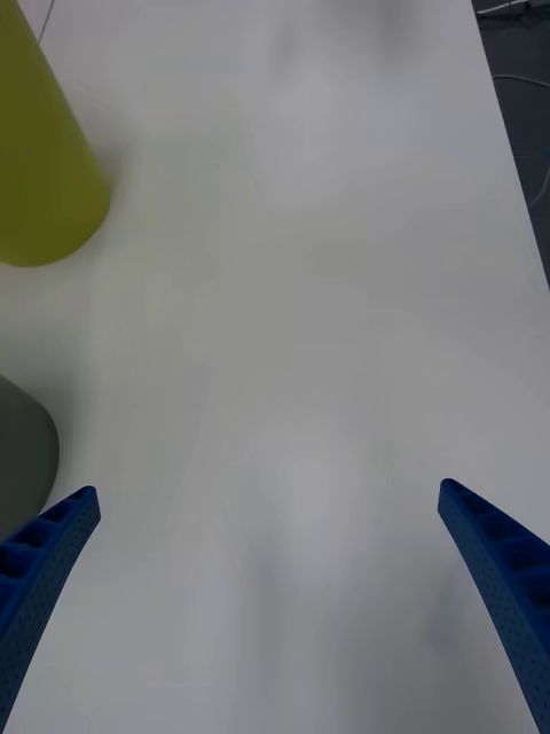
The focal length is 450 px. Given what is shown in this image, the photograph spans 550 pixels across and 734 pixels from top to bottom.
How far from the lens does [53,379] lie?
0.423m

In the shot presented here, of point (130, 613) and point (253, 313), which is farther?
point (253, 313)

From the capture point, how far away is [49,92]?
1.267 ft

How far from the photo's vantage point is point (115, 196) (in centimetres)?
50.8

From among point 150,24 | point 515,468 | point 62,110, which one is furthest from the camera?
point 150,24

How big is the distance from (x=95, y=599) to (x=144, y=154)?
46.8cm

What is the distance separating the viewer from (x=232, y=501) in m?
0.350

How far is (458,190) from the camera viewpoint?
43.2 cm

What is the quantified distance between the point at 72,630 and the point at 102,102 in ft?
1.975

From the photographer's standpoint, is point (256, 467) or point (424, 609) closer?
point (424, 609)

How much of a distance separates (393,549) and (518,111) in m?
1.753

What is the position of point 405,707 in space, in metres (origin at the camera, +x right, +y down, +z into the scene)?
(0.083, 0.212, 0.280)

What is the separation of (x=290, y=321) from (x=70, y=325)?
8.69 inches

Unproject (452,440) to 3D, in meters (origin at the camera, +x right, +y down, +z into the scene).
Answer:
(0.136, 0.054, 0.341)

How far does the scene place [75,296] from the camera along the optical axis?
1.508 feet

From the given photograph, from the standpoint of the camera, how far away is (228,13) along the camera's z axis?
614 millimetres

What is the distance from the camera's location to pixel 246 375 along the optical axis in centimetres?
39.1

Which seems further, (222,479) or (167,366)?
(167,366)

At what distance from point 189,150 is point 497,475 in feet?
1.515

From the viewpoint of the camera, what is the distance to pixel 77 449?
1.279 feet

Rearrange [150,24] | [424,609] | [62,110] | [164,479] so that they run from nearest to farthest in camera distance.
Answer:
1. [424,609]
2. [164,479]
3. [62,110]
4. [150,24]

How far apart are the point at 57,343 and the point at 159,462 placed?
0.170 metres

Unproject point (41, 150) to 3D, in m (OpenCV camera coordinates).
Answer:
(-0.204, -0.193, 0.394)
